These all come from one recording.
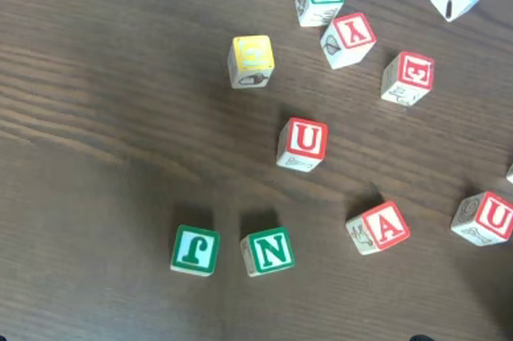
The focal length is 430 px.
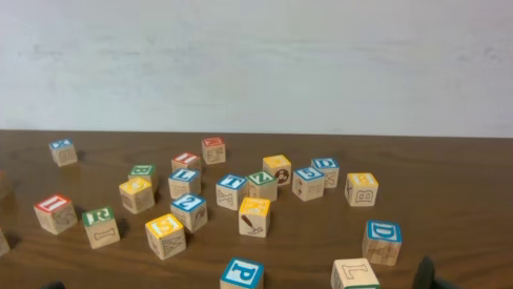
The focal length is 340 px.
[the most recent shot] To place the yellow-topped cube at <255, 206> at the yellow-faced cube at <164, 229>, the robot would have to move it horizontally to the left in the image.
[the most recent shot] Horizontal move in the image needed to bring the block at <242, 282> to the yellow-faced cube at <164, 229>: left.
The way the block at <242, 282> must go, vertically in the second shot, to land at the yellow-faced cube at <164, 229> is up.
